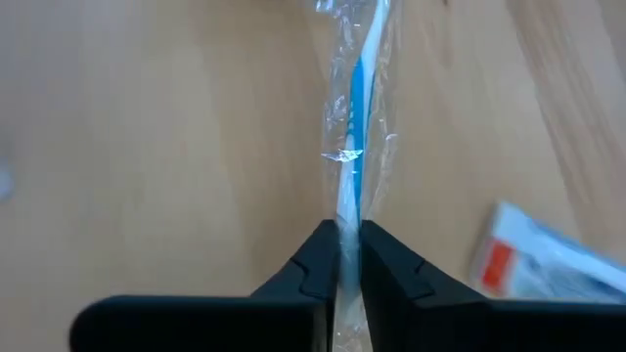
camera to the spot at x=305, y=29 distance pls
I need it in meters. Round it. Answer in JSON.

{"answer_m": 0.13}

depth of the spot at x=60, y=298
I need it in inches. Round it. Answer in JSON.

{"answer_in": 4}

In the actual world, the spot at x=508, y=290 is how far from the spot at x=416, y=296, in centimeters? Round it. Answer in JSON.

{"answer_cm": 9}

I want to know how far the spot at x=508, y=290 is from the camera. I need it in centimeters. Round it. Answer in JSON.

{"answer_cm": 13}

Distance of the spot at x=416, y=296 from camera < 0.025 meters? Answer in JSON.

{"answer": false}

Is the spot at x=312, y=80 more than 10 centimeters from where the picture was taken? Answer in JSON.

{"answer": true}

